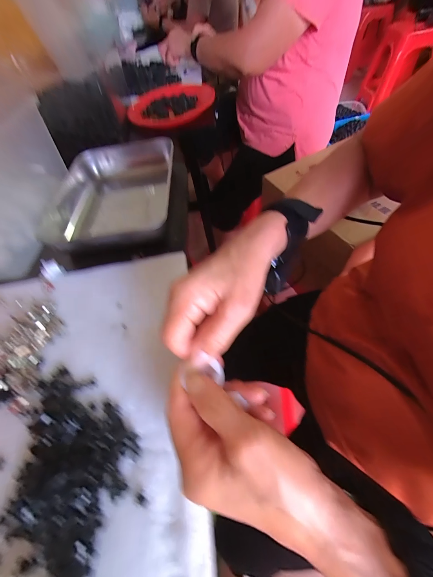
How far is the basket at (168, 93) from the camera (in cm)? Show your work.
Edge pixels: (126, 116), (215, 98)
Physical span: about 24.1 cm
Span in the image = sqrt((215 - 126)^2 + (116 - 98)^2) = 91 px
Focal length: about 220 px
Depth = focal length * physical span / span in the image = 220 * 24.1 / 91 = 58.3 cm
